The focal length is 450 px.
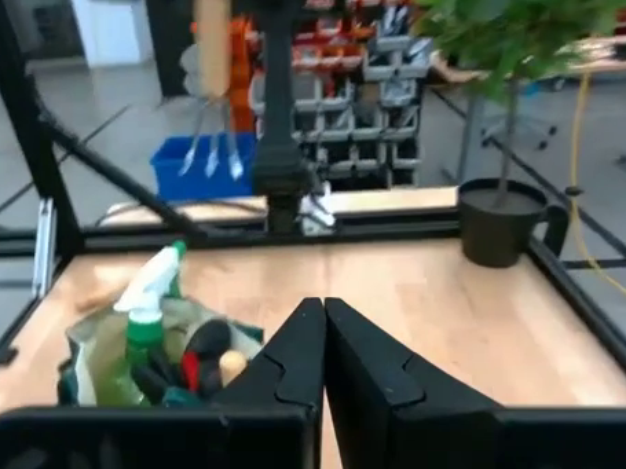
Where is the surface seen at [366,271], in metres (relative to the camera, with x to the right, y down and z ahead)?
(0.078, 0.055, 0.669)

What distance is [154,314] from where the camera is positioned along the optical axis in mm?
368

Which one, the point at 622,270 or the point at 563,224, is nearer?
the point at 563,224

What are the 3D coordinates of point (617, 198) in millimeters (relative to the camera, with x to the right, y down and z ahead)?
(1752, -206, 2714)

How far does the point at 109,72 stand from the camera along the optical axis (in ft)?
17.91

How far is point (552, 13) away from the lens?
47.1 cm

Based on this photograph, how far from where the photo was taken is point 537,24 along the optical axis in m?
0.48

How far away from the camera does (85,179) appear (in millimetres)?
2993

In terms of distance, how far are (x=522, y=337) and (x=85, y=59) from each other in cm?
610.1

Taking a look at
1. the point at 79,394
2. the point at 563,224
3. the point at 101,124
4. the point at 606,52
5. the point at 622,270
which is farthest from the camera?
the point at 101,124

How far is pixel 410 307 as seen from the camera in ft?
1.95

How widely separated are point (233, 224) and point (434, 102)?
165.17 inches

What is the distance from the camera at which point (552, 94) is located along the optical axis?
4.48 m

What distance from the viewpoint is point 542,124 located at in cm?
360.3

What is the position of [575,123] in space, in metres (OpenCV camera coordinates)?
(2.064, -0.879, 3.689)

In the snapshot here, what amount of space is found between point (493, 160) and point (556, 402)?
116.70 inches

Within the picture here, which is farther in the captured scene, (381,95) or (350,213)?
(381,95)

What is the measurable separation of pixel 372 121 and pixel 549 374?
207.5 cm

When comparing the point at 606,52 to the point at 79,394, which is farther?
the point at 606,52

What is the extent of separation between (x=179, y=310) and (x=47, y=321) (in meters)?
0.32

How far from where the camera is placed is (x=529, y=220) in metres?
0.61

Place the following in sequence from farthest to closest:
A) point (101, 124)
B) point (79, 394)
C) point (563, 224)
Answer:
point (101, 124) > point (563, 224) > point (79, 394)

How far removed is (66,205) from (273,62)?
1.301 feet
